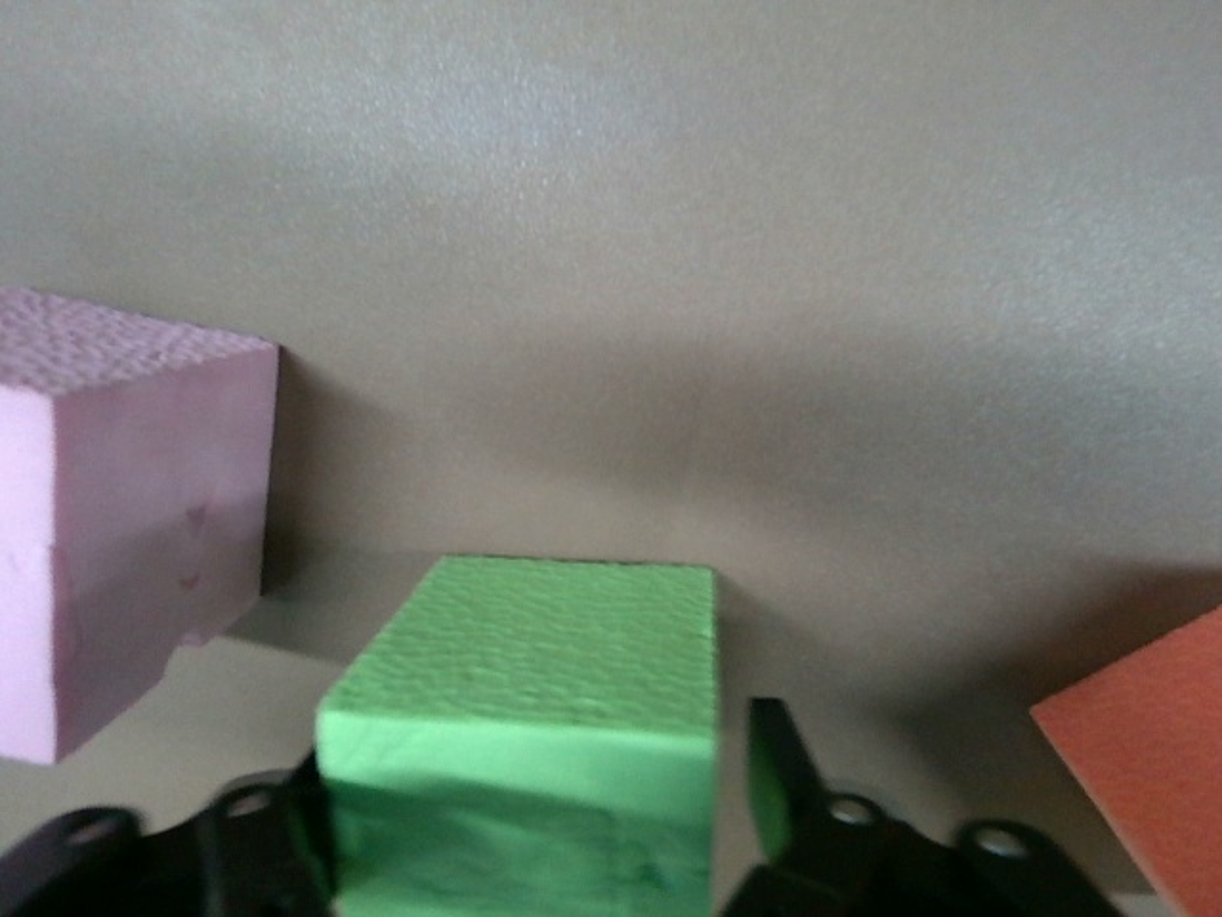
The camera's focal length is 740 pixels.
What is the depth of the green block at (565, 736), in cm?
11.1
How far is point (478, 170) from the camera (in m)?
0.143
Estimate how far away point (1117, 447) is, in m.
0.147
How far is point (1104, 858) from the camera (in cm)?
17.4
